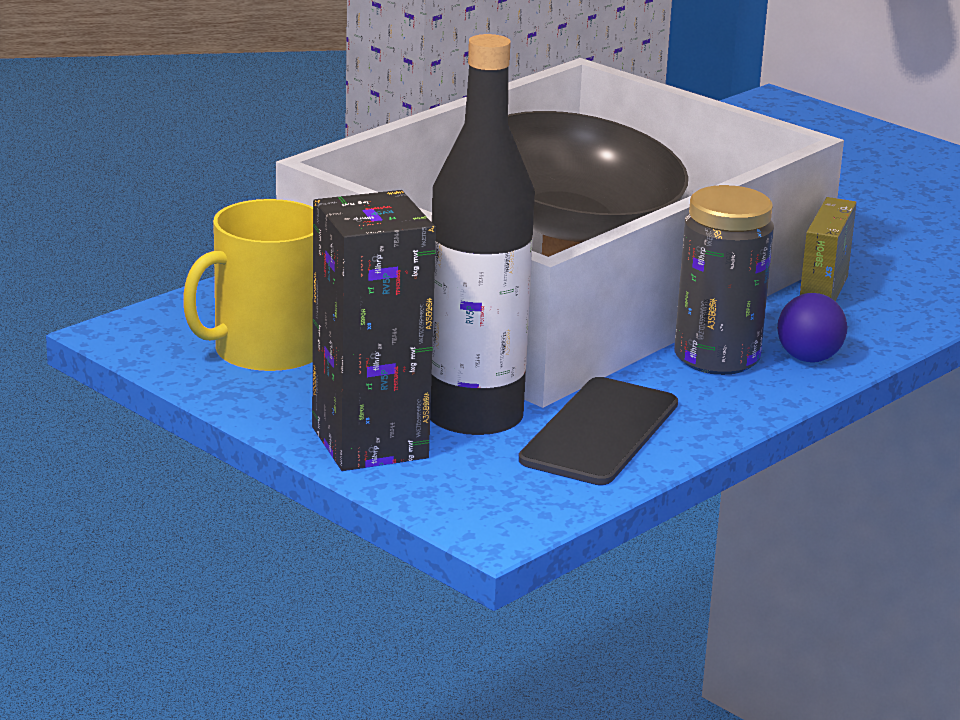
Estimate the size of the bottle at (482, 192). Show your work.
True size: about 30.6 cm
Edges: (481, 434), (484, 34)
Apparent size = sqrt((484 - 481)^2 + (434 - 34)^2) = 400 px
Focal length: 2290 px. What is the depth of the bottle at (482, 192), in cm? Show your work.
Distance = focal length * true size / apparent size = 2290 * 30.6 / 400 = 175.2 cm
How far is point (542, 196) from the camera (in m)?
2.026
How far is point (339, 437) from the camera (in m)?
1.679
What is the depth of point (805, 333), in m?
1.849
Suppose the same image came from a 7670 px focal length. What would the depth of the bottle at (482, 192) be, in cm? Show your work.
Distance = focal length * true size / apparent size = 7670 * 30.6 / 400 = 586.8 cm
